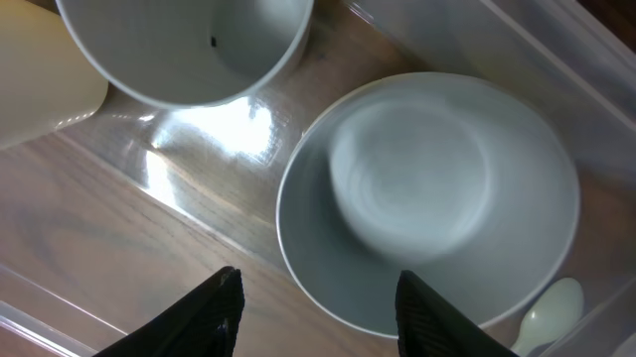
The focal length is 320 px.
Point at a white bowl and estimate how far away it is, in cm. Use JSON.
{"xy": [429, 186], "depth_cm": 19.7}
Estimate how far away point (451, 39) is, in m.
0.173
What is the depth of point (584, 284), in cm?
21.5
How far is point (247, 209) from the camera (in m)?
0.207
